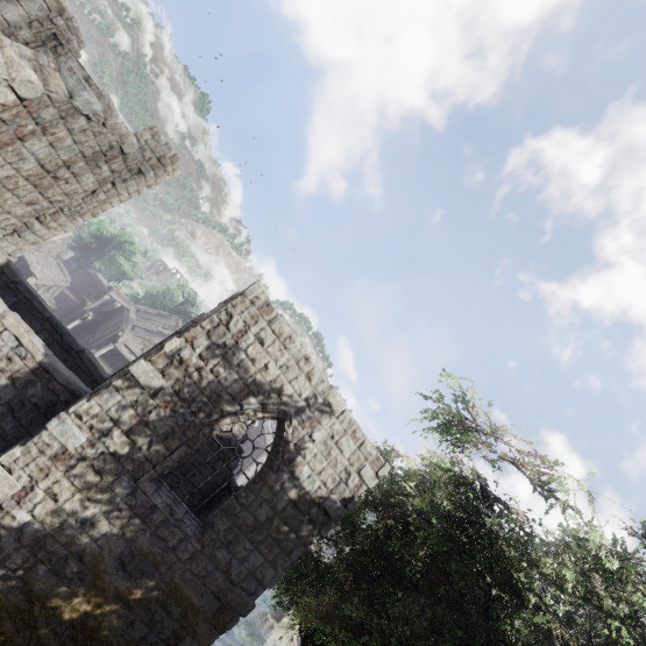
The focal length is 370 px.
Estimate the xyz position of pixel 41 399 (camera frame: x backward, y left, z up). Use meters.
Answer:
(-8.31, 6.18, -1.70)

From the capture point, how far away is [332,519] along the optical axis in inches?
367

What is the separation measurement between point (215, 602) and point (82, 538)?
127 inches

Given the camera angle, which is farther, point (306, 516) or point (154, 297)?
point (154, 297)

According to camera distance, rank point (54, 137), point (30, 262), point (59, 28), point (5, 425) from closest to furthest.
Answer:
point (5, 425) < point (54, 137) < point (59, 28) < point (30, 262)

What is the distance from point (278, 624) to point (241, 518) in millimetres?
27347

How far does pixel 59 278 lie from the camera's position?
1392 inches

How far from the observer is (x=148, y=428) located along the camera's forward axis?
25.9 feet

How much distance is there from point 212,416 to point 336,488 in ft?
12.1

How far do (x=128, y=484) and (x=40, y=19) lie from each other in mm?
13877

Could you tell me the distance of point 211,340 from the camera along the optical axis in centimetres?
837

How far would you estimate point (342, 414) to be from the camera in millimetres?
9485

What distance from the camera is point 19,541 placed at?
7.09 meters

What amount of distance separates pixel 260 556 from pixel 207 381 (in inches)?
171

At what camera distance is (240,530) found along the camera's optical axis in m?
8.54

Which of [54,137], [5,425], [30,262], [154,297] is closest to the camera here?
[5,425]

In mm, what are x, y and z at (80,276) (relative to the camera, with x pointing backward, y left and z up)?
(-56049, 35777, 6811)

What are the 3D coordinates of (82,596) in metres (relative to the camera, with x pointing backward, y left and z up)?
(-7.43, 4.76, -5.43)

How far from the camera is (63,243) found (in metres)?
34.6

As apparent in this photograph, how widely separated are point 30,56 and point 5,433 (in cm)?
756

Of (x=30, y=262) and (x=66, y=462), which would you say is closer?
(x=66, y=462)

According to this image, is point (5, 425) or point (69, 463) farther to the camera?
point (5, 425)

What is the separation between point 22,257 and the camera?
30.4m
